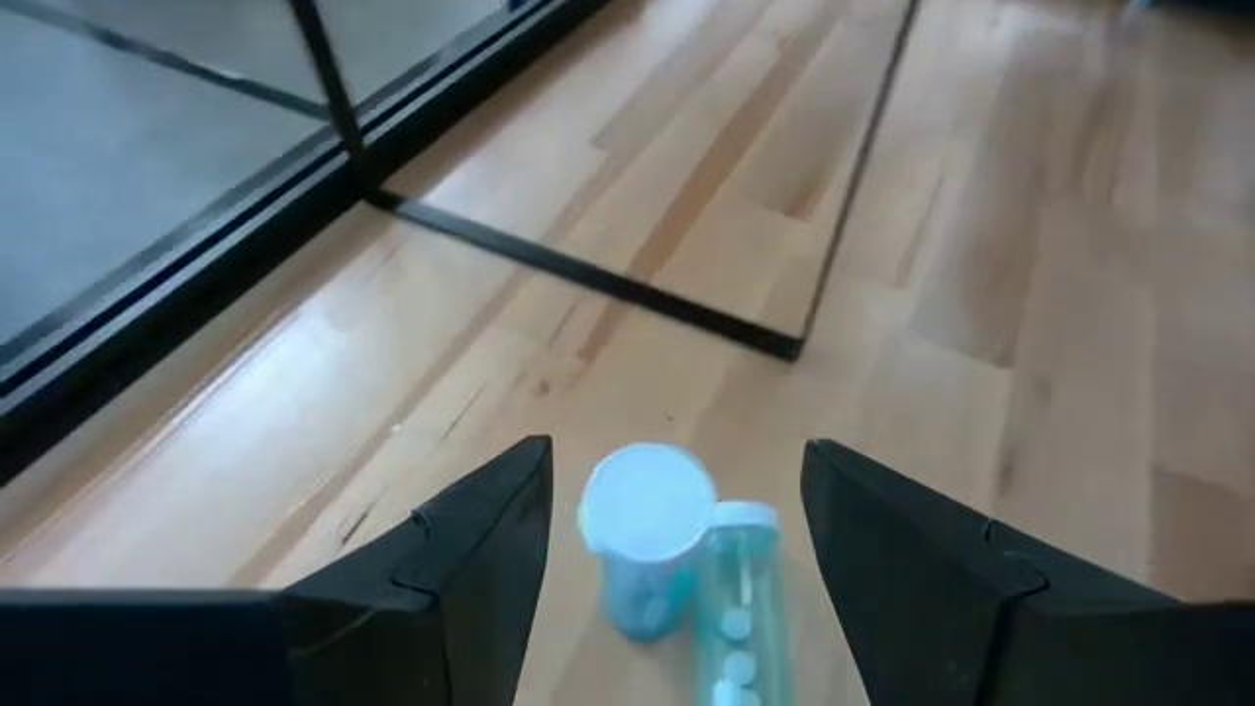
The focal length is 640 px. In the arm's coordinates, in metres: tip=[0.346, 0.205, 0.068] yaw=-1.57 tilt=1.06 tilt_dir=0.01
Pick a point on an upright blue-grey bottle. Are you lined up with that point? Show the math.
Upright blue-grey bottle: at (644, 530)
Spot straight below the gripper: (686, 519)
Gap right in the image ≈ -0.008 m
Gap up in the image ≈ -0.002 m
Image right, in the arm's axes = (cos(yaw), sin(yaw)) = (cos(-1.57), sin(-1.57)) = (0.001, -1.000)
Image up, in the arm's axes = (-sin(yaw), cos(yaw)) = (1.000, 0.001)
Move = gap right * image right + gap up * image up = -0.008 * (0.001, -1.000) + (-0.002) * (1.000, 0.001) = (-0.002, 0.008) m
Goal = tip + move = (0.346, 0.205) + (-0.002, 0.008) = (0.344, 0.213) m
Length of the move = sqrt((-0.002)^2 + 0.008^2) = 0.008 m
Lined up (within 0.02 m)? 0.008 < 0.02, so yes
